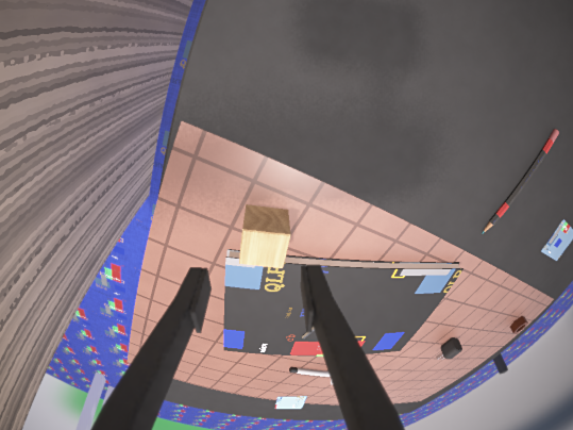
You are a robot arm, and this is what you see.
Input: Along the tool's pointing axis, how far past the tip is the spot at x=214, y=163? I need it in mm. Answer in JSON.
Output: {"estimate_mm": 77}
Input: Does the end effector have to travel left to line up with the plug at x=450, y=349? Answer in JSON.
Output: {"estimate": false}
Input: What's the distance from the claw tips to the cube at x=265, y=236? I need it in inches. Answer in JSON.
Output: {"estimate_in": 2}
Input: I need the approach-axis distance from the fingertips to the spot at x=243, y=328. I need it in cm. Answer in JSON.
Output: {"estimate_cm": 9}
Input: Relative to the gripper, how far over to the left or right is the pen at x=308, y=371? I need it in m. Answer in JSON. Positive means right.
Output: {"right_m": 0.06}
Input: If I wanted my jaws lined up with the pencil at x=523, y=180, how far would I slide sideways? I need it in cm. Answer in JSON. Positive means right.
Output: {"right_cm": 25}
